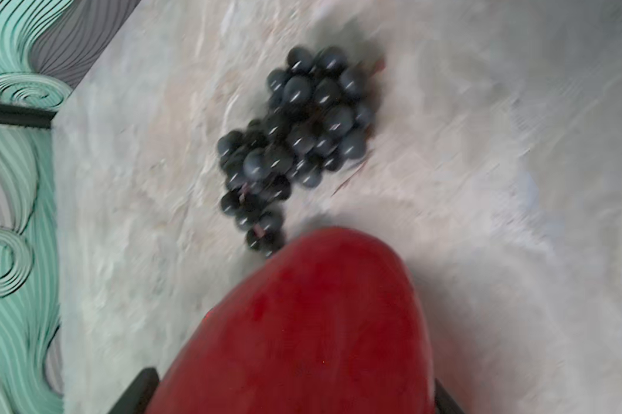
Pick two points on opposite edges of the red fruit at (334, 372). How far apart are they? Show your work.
Real span ≈ 5.2 cm
Endpoints: (168, 372), (431, 372)
Apparent span = 431 - 168 = 263 px
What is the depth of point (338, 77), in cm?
25.2
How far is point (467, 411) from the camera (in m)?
0.212
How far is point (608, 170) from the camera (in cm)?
17.7
